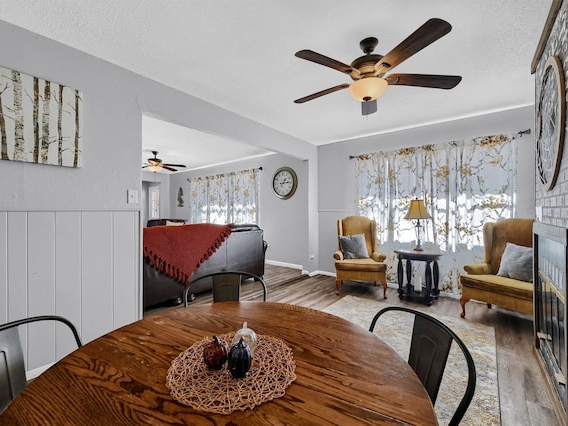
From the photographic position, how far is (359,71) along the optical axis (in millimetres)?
2013

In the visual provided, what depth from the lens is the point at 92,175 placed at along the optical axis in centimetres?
214

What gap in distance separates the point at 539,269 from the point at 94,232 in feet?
11.1

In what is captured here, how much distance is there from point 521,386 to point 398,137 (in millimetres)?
3291

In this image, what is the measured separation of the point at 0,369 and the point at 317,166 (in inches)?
187

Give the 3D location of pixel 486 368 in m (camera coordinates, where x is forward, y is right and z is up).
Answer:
(2.10, 1.46, -1.13)

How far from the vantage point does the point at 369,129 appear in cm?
427

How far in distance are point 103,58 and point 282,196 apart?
3.80 metres

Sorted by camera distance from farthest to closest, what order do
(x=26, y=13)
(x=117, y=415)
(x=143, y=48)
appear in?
1. (x=143, y=48)
2. (x=26, y=13)
3. (x=117, y=415)

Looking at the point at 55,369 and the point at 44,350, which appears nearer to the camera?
the point at 55,369

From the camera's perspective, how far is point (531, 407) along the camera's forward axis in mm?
1702

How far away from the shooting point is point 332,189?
16.4 ft

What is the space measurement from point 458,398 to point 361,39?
96.3 inches

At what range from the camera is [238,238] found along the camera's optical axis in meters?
4.24

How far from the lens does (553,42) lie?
1.67 m

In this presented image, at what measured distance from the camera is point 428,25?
1476 mm

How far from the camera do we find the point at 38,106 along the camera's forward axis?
186 cm

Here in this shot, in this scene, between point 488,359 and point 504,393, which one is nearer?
point 504,393

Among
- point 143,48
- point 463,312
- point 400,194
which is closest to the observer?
point 143,48

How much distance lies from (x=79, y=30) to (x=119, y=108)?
568mm

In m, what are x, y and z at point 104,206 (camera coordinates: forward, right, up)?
(2.20, -1.42, 0.05)

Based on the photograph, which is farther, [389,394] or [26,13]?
[26,13]

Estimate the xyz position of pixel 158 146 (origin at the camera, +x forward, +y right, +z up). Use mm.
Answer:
(5172, -2327, 1233)
